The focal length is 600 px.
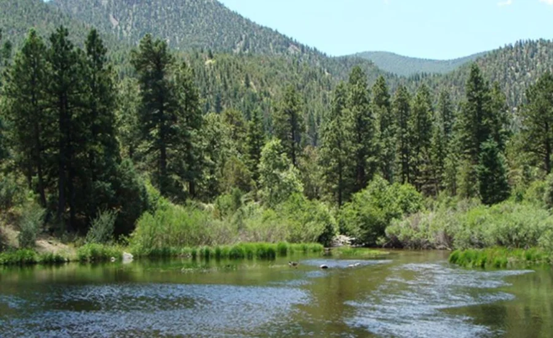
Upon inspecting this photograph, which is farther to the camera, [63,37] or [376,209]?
[376,209]

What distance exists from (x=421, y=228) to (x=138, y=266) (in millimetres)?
27801

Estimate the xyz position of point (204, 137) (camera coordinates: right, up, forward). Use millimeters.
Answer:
(-8488, 3752, 71000)

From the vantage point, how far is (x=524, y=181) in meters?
73.7

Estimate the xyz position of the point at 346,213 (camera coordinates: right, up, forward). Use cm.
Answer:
(761, -482, 6475)

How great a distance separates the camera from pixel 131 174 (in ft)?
160

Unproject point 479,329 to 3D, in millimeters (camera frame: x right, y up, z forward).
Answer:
(6735, -5309, 19859)

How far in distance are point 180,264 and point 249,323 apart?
739 inches

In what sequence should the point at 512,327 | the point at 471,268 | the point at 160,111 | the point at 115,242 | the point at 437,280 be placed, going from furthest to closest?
the point at 160,111 → the point at 115,242 → the point at 471,268 → the point at 437,280 → the point at 512,327

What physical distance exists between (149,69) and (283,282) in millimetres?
34198

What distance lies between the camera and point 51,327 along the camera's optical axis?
64.7ft

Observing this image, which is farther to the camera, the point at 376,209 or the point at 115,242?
the point at 376,209

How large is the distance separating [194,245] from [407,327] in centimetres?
2795

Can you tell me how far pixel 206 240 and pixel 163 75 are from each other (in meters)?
19.8

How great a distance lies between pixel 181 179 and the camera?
60000 mm

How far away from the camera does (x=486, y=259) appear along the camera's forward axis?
38531 millimetres

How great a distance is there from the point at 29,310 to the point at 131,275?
10.8 m

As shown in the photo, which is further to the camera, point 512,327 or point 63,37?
point 63,37

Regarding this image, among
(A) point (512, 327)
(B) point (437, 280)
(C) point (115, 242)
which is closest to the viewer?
(A) point (512, 327)

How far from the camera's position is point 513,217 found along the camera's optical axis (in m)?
42.7

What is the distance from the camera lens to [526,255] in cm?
3869

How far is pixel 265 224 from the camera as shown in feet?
167

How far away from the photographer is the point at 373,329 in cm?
1970
